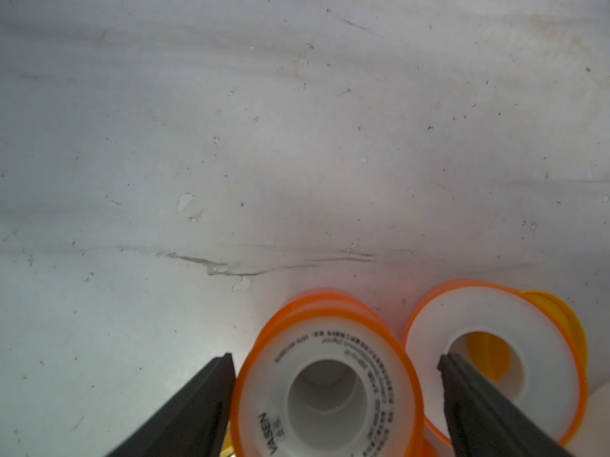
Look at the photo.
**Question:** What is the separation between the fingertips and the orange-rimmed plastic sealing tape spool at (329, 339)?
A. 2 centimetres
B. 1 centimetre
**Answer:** B

